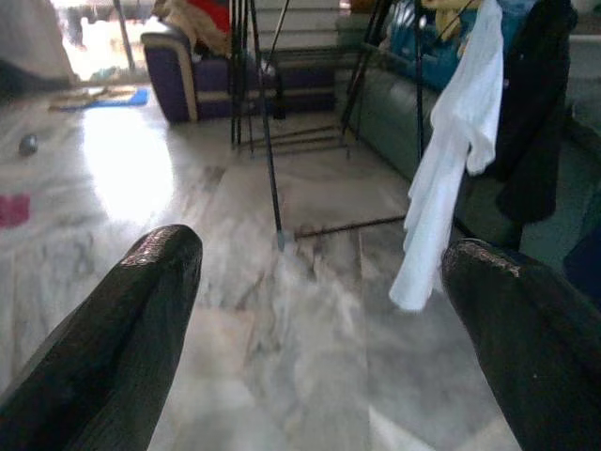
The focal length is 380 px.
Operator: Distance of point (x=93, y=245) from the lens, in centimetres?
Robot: The camera is 129 cm from point (x=93, y=245).
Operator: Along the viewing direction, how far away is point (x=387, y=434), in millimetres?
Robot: Approximately 799 mm.
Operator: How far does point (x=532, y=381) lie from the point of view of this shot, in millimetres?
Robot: 69 mm, roughly.
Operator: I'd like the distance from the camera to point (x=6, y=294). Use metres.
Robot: Roughly 1.11 m.
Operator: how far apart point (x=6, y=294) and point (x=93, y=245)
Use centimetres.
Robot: About 27 cm apart.
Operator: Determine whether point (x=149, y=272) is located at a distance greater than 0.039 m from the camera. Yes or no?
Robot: yes
